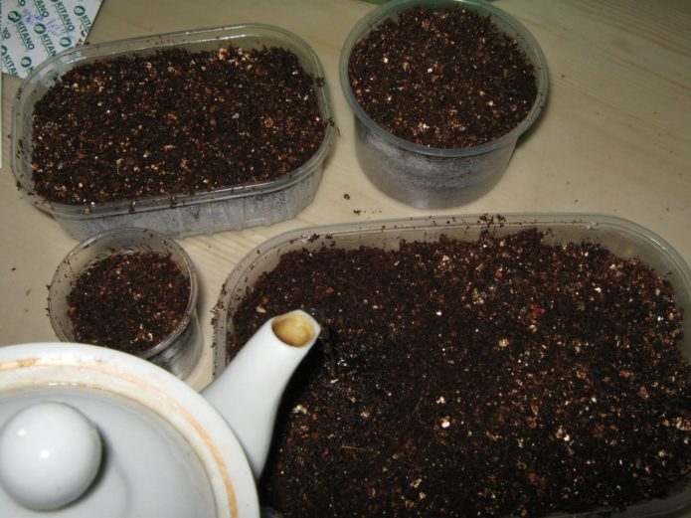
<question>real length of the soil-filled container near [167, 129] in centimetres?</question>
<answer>16.9</answer>
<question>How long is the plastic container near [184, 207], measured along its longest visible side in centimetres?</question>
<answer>16.6</answer>
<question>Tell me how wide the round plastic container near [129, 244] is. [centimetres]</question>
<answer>7.1</answer>
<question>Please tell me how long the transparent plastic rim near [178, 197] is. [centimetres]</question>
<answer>16.5</answer>
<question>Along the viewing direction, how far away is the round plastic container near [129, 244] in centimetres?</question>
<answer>49.8</answer>
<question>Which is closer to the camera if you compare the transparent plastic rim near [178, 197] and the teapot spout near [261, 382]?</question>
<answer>teapot spout</answer>
